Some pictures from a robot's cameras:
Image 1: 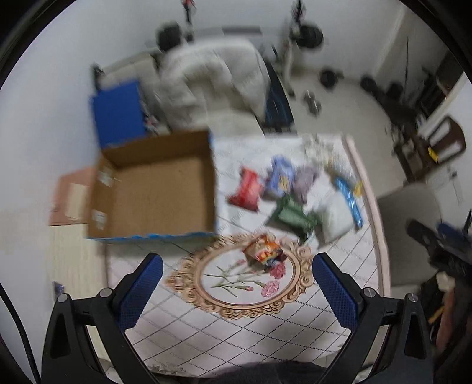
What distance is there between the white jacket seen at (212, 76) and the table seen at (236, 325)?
approx. 97.5 cm
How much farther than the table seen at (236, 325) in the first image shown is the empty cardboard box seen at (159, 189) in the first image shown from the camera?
approx. 10.3 cm
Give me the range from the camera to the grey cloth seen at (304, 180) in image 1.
approx. 44.5 cm
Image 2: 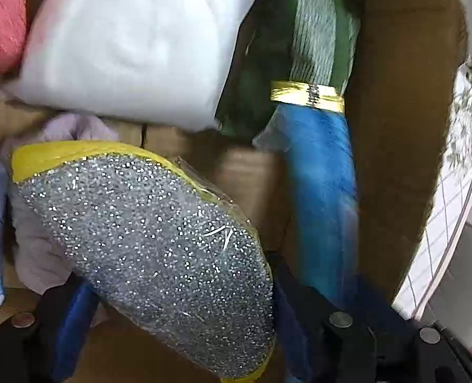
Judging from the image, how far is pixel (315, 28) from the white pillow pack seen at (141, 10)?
approx. 8.7 cm
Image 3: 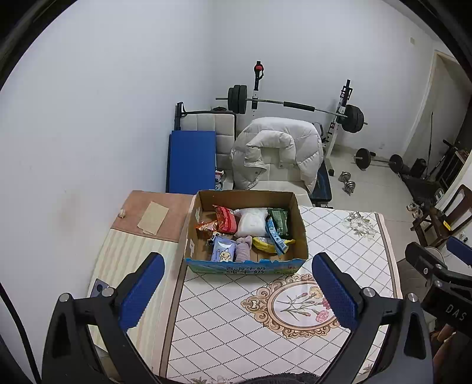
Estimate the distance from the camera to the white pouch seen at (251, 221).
approx. 57.9 cm
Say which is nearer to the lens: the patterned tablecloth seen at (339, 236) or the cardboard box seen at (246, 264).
the cardboard box
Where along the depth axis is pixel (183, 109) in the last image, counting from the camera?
approx. 104.6 cm
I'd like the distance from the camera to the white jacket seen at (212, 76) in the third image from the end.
approx. 72.3 cm
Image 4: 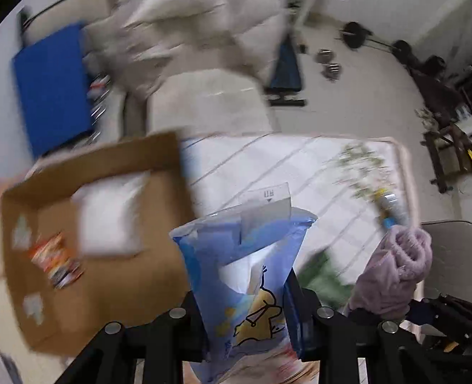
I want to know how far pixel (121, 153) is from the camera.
approx. 23.9 cm
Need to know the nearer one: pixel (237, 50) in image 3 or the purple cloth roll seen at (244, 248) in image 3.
the purple cloth roll seen at (244, 248) in image 3
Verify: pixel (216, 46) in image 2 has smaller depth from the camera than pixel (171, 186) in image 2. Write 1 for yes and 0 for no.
0
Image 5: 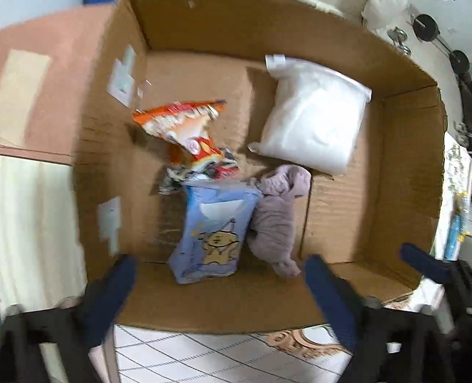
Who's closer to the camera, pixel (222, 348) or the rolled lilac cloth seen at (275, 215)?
the rolled lilac cloth seen at (275, 215)
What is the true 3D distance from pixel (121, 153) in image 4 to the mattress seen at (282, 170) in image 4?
approx. 25.2 cm
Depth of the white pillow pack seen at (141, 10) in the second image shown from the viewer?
approx. 10.2 cm
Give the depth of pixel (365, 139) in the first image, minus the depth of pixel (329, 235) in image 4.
110.0 cm
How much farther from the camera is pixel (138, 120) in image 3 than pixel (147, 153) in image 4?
42.1 cm
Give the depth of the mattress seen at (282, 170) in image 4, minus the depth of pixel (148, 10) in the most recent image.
22.9 cm
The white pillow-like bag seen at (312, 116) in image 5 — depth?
approx. 18.7 cm
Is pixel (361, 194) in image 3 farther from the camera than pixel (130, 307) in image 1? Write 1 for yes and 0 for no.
1
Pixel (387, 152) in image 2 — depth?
approx. 17.3 cm
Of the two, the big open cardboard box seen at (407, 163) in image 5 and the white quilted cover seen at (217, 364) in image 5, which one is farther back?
the white quilted cover
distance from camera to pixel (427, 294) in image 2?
approx. 52.8 cm
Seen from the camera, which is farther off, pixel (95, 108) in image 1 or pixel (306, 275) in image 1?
pixel (95, 108) in image 1
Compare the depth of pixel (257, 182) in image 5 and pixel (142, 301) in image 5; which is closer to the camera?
pixel (142, 301) in image 5
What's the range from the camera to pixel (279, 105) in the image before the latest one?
approx. 121.9 cm
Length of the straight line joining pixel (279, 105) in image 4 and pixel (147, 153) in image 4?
approx. 112.8 cm
